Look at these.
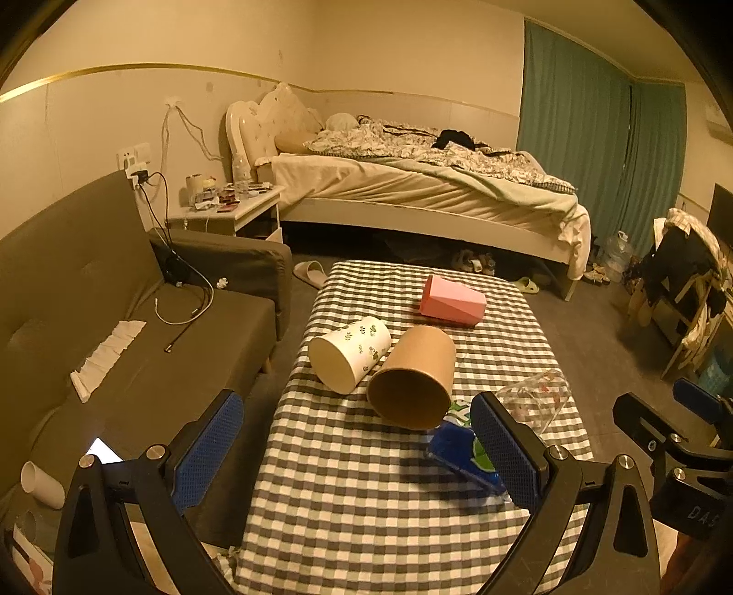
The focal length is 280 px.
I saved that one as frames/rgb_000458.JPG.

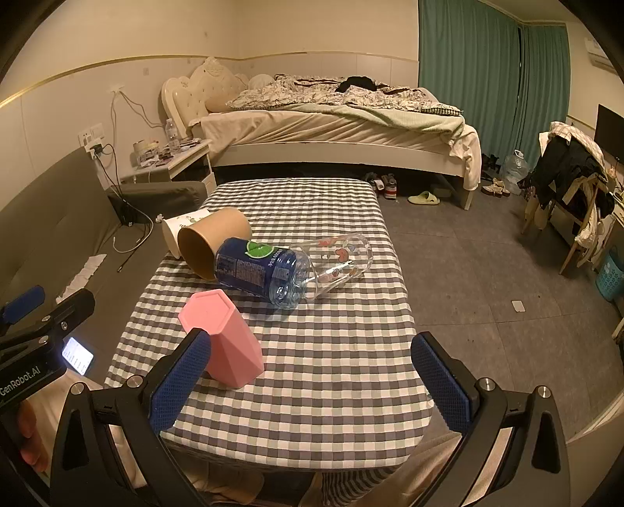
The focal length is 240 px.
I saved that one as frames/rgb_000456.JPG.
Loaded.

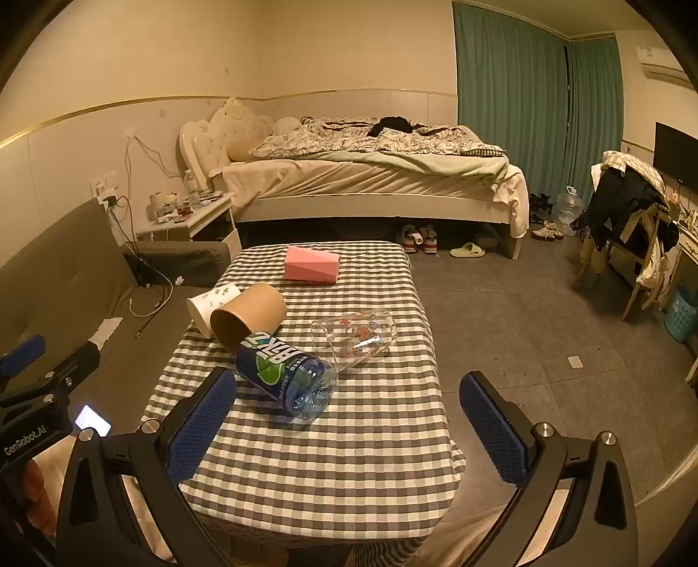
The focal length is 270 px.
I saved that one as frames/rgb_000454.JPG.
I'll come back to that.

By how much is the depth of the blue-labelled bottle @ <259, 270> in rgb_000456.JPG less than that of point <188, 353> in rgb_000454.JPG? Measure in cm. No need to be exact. 10 centimeters
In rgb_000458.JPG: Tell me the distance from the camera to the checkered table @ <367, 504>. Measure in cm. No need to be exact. 22 centimeters
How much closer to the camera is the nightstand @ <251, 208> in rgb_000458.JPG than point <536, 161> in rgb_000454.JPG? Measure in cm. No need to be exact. 134 centimeters
